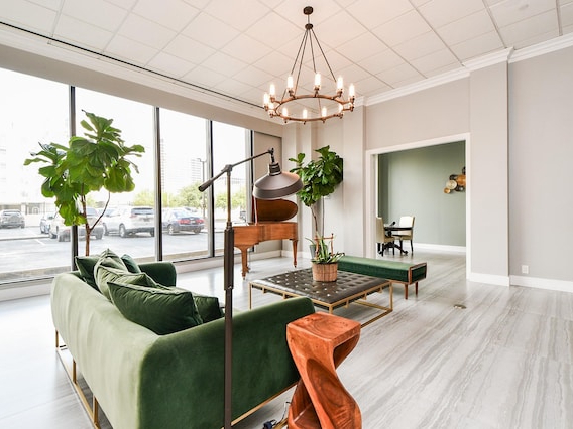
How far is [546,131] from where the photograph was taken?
408cm

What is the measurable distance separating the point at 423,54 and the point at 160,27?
3.59 m

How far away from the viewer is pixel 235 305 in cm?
356

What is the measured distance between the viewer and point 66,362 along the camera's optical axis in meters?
2.30

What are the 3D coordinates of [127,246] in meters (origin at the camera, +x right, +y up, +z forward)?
(-2.69, -0.54, 4.96)

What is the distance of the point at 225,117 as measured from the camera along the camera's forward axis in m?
6.03

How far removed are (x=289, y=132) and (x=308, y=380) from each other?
6.49 meters

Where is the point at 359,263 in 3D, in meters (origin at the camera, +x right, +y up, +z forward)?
(1.01, -0.68, 4.04)

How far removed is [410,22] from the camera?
11.4 ft

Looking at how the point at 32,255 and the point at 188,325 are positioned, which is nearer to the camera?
the point at 188,325

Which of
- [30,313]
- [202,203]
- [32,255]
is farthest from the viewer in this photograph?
[202,203]

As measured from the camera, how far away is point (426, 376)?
6.71 feet

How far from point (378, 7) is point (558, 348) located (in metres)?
3.68

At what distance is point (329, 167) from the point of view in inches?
236

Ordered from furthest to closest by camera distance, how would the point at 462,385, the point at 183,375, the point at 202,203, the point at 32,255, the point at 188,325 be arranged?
the point at 202,203 > the point at 32,255 > the point at 462,385 > the point at 188,325 > the point at 183,375

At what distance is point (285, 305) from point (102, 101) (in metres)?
4.78

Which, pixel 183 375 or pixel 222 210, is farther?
pixel 222 210

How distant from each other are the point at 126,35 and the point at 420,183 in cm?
768

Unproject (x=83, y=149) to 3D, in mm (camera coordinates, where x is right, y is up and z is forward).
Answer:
(-2109, 674, 3044)

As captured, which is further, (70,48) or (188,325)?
(70,48)

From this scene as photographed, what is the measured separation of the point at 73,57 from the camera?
13.4 ft

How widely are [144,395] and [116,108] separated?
497 cm

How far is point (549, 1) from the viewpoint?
10.4 feet
